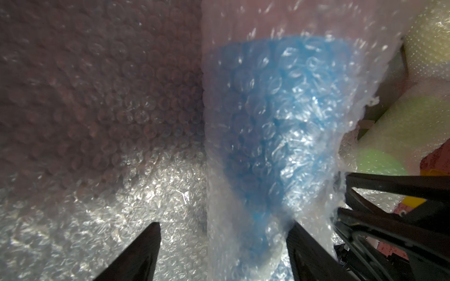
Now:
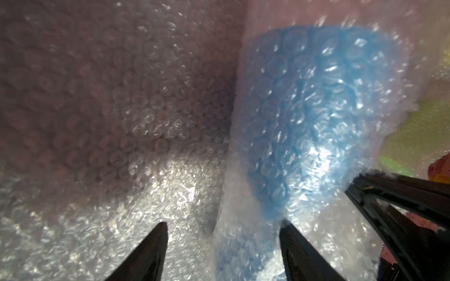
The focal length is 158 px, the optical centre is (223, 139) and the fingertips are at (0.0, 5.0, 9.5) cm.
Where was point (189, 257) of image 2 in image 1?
[191, 254]
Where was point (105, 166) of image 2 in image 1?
[97, 155]
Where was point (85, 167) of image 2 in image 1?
[78, 156]
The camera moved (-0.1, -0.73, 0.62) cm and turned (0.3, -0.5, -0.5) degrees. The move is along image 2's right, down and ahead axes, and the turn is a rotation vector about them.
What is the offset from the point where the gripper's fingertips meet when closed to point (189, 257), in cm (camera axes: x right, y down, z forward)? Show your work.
In image 1: (191, 254)
Lens distortion: small
Corrected for the turn = (191, 254) rotated by (-0.3, 0.5, 0.5) degrees = (191, 255)
Parallax in x = 191 − 189 = 2 px, too small to triangulate
Depth ≈ 15.4 cm
Right of the camera ≈ -3.3 cm
Down from the camera ≈ 10.8 cm
Offset = (right, down, depth) − fingertips = (-3.3, 10.8, 15.4) − (0.0, 5.0, 9.5) = (-3.3, 5.8, 5.9) cm
Between the fingers? no
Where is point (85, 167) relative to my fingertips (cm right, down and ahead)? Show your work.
In image 1: (78, 156)
Lens distortion: small
Corrected for the turn = (78, 156) rotated by (-0.3, 0.5, 0.5) degrees = (80, 155)
Parallax in y = 155 − 167 = -12 px
Pixels from centre = 155 − 139 = 16 px
Depth = (focal length × move down − pixels from centre × move ahead) / parallax = (158 × (-0.73) − 16 × 0.62) / (-12) = (-115.34 − 9.92) / (-12) = -125.26 / (-12) = 10.4 cm
Right of the camera = (x − centre x) × depth / focal length = (85 − 223) × 10.4 / 158 = -9.1 cm
Down from the camera = (y − centre y) × depth / focal length = (167 − 139) × 10.4 / 158 = 1.8 cm
Offset = (right, down, depth) − fingertips = (-9.1, 1.8, 10.4) − (0.0, 5.0, 9.5) = (-9.1, -3.2, 0.9) cm
Between the fingers? no
